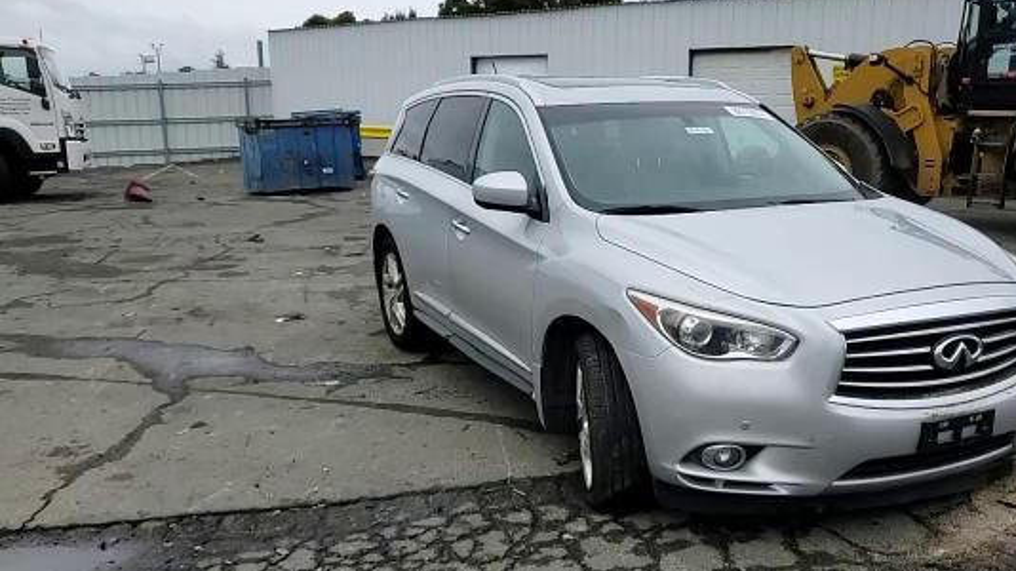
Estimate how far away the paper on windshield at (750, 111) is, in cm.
511.3
